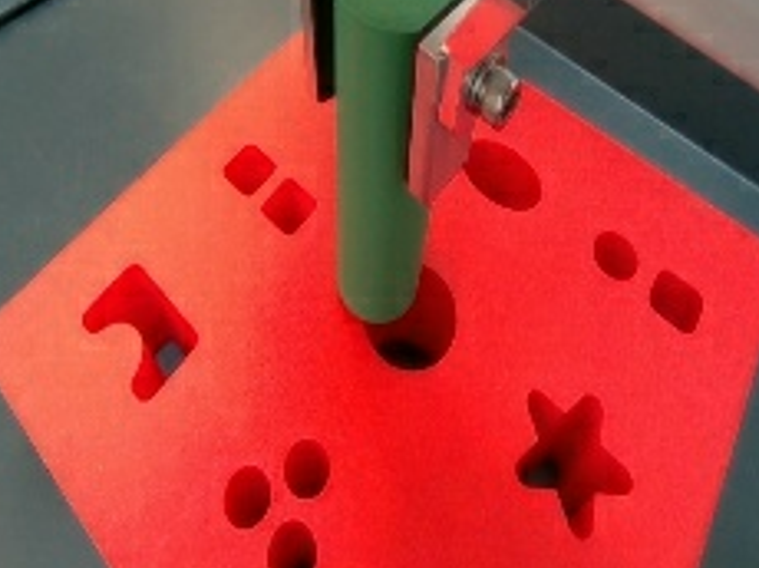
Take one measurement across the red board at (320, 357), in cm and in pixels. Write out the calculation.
Physical size ≈ 26.4 cm
Opposite edges: (17, 295), (731, 442)
Size in the image = √((731 − 17)² + (442 − 295)²) = 729 px
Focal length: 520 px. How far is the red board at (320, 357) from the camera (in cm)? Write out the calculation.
Depth = focal length × physical size ÷ size in the image = 520 × 26.4 ÷ 729 = 18.8 cm
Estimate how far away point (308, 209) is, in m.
0.23
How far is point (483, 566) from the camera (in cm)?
15.6
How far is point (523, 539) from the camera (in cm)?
16.0
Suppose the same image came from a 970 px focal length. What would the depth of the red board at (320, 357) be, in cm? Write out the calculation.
Depth = focal length × physical size ÷ size in the image = 970 × 26.4 ÷ 729 = 35.1 cm
